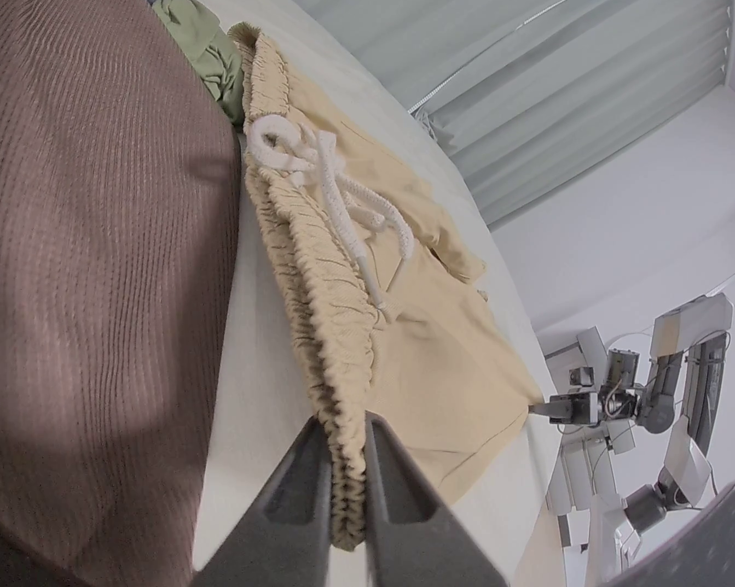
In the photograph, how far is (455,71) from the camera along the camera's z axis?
41.08 inches

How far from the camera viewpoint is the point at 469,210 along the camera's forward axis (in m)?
1.035

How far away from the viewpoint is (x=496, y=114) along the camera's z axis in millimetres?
1271

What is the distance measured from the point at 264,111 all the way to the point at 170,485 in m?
0.182

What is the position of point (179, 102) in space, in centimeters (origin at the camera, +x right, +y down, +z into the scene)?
(-9.6, -9.8, 10.8)

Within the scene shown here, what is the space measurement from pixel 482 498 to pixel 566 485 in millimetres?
2456

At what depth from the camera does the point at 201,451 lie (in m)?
0.091

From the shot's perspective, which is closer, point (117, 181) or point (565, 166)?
point (117, 181)

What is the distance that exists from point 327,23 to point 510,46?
81.5cm

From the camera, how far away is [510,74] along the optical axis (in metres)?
1.052

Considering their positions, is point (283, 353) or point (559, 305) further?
point (559, 305)

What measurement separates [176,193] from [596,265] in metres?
2.479

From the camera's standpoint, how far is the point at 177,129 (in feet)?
0.346

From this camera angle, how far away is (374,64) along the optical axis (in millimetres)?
978

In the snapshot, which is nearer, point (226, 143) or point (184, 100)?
point (184, 100)

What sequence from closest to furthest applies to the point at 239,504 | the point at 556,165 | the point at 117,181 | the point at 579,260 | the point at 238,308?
the point at 117,181, the point at 239,504, the point at 238,308, the point at 556,165, the point at 579,260

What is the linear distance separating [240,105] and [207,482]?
0.732ft

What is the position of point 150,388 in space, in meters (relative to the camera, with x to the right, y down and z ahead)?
(-0.071, 0.034, 0.077)

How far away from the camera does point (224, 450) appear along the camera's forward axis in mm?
103

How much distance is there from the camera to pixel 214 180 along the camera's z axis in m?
0.127

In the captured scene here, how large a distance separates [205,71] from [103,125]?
0.112m

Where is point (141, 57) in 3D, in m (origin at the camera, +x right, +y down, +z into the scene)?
(-0.110, -0.116, 0.085)

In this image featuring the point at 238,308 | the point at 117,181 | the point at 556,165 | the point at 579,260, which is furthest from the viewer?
the point at 579,260
